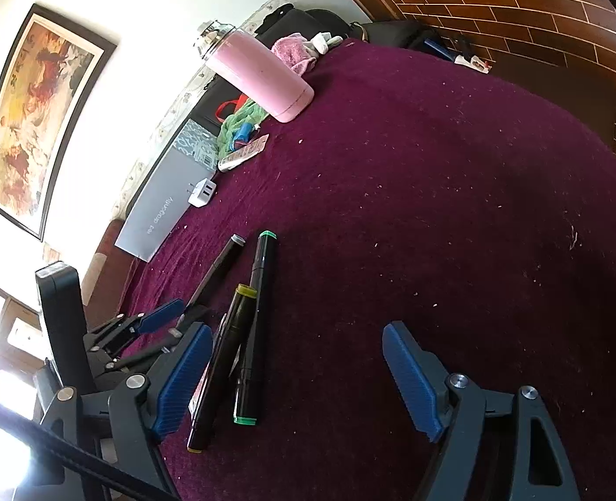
**Say whether the spot at pixel (x=225, y=72) sits closer to the lens than the spot at pixel (x=259, y=326) does.**
no

**Need depth of the spot at pixel (x=207, y=144) from the camera. Answer in mm. Number only.**
493

**What's the z-distance of the green-capped marker from the camera, in mm? Number only. Write "absent" for anything that's not in the picture.**
169

**depth from camera for the yellow-capped marker
Answer in mm. Number only. Write "absent" for anything that's not in the picture.**
158

